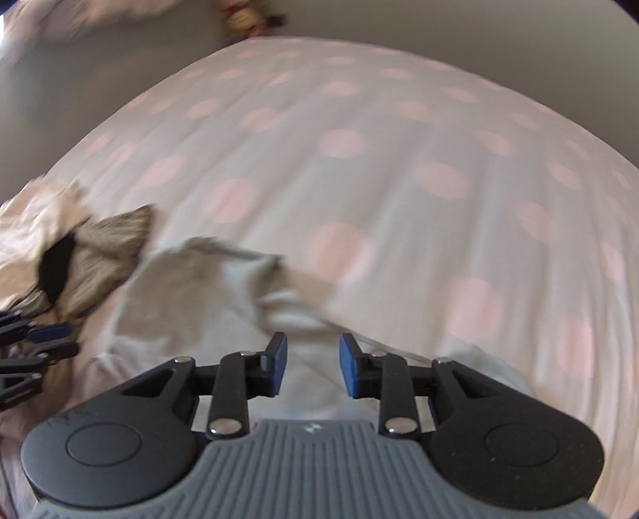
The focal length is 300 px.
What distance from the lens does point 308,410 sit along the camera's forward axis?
0.226 m

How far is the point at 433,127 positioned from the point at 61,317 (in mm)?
605

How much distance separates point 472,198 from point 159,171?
1.482ft

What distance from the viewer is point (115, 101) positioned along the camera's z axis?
1.082m

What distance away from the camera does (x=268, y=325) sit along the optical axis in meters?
0.261

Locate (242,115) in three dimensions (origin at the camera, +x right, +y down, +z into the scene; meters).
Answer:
(-0.128, -0.269, 0.465)

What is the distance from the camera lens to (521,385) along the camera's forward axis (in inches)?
8.23

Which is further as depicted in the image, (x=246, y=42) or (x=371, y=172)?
(x=246, y=42)

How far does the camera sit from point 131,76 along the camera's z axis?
3.526ft

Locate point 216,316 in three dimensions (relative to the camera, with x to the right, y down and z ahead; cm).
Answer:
(-9.3, 4.5, 26.9)

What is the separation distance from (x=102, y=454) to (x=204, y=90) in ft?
2.308

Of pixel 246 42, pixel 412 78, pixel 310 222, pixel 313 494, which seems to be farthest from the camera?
pixel 246 42

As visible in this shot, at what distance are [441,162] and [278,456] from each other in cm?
42.5

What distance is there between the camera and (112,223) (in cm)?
33.2

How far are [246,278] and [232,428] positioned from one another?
22.6 centimetres

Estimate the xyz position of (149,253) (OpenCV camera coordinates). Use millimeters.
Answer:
(-199, -18, 319)

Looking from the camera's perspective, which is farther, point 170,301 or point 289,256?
point 289,256

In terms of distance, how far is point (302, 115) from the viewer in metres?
0.449

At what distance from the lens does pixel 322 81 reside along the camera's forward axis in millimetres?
525

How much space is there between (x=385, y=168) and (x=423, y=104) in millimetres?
225

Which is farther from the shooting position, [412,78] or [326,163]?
[412,78]

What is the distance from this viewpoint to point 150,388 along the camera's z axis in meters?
0.072

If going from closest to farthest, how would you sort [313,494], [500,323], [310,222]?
1. [313,494]
2. [500,323]
3. [310,222]
